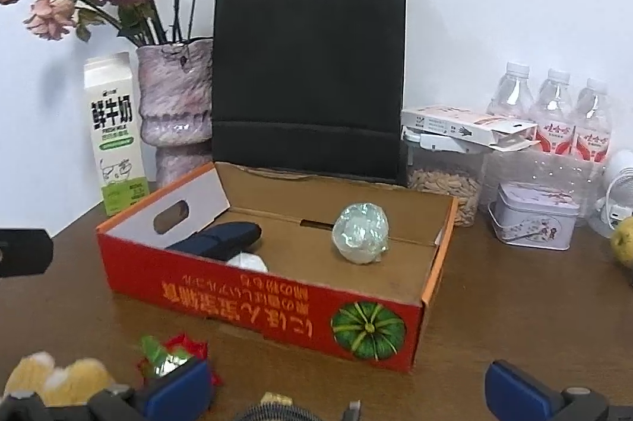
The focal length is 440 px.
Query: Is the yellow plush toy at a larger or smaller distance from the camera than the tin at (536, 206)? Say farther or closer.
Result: Closer
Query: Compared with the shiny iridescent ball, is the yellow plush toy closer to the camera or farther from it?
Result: Closer
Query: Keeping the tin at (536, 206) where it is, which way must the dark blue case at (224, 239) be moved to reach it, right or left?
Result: Right
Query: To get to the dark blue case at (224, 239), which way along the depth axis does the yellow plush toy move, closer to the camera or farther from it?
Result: Farther
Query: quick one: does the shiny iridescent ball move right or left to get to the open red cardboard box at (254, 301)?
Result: Left
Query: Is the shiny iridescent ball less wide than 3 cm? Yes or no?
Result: No
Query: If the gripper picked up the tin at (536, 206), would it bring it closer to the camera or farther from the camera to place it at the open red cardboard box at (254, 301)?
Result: Closer
